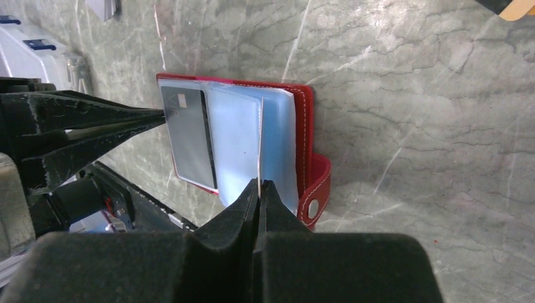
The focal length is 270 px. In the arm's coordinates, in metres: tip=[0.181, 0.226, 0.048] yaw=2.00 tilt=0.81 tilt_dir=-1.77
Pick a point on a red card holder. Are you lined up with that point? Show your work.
Red card holder: pixel (313, 164)
Going straight down, the gripper lands at: (284, 171)
Error right in the image ≈ 0.011 m
Error up in the image ≈ 0.003 m
Image right, in the arm's axes = (cos(yaw), sin(yaw)) = (cos(2.00), sin(2.00)) = (-0.416, 0.909)
Image up, in the arm's axes = (-sin(yaw), cos(yaw)) = (-0.909, -0.416)
Move = error right * image right + error up * image up = 0.011 * (-0.416, 0.909) + 0.003 * (-0.909, -0.416) = (-0.007, 0.009) m
New position = tip + move = (0.181, 0.226) + (-0.007, 0.009) = (0.174, 0.235) m
Length of the move = sqrt((-0.007)^2 + 0.009^2) = 0.011 m
Lined up (within 0.02 m)? 0.011 < 0.02, so yes
